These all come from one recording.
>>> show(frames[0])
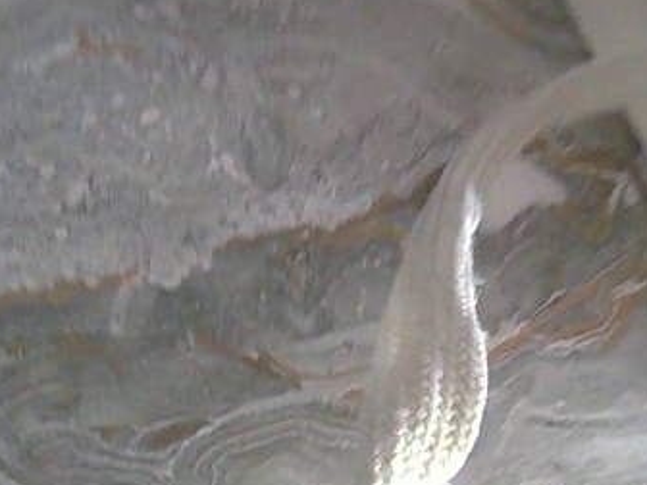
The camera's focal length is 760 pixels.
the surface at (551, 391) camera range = 0.173 metres.
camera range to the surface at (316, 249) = 0.170 metres.
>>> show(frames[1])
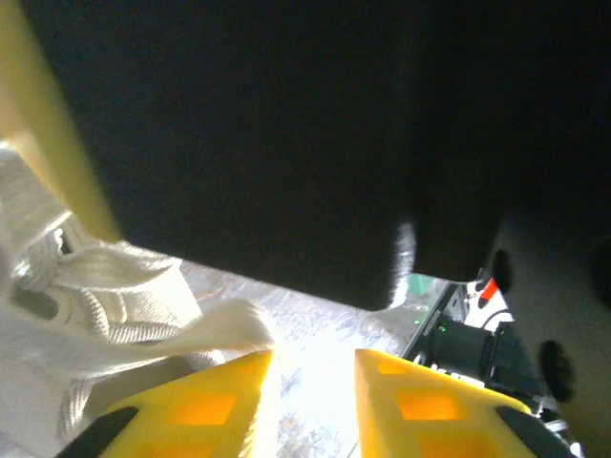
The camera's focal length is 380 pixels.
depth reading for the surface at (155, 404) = 0.065 metres.
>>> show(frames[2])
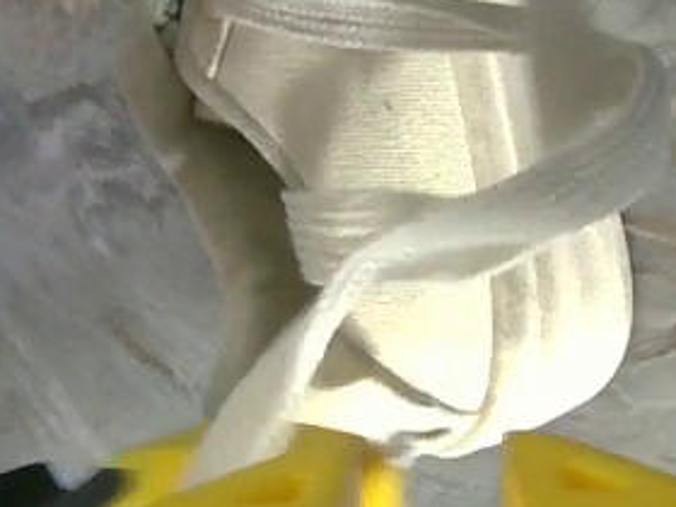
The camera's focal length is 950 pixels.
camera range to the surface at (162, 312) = 0.435 metres.
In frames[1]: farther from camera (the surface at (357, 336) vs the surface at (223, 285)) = The surface at (357, 336).
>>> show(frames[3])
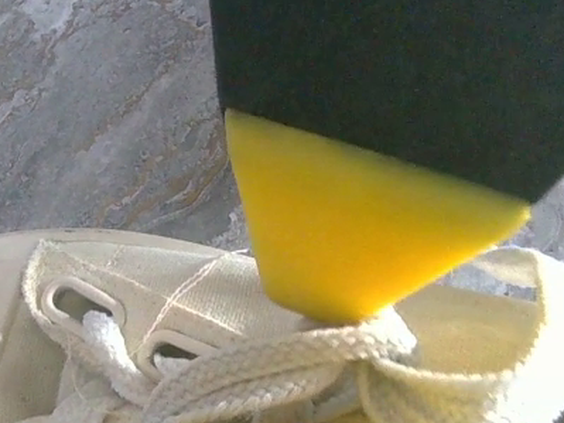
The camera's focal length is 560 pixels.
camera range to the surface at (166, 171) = 0.209 metres.
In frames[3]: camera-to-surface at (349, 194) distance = 0.064 metres.
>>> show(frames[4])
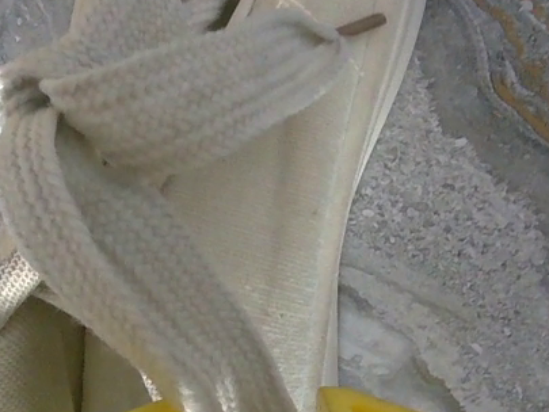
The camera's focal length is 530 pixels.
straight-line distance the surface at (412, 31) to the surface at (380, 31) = 0.010 metres.
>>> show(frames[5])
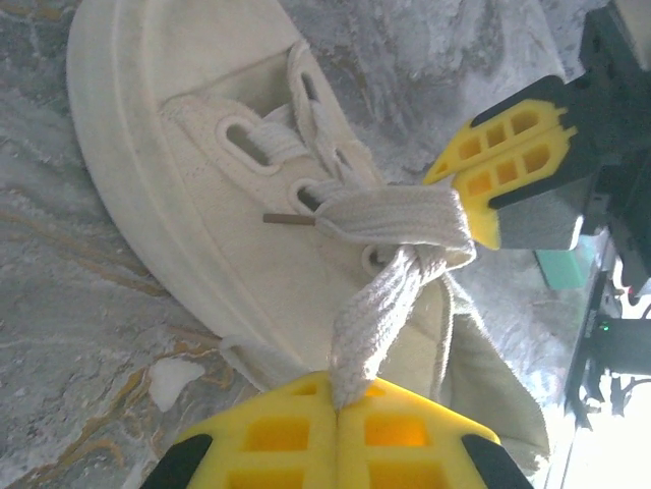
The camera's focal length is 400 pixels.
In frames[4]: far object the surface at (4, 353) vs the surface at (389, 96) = The surface at (389, 96).
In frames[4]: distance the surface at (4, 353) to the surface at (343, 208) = 0.097 metres.
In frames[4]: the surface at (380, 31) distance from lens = 0.156 metres.
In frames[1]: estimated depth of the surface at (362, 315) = 0.352 metres.
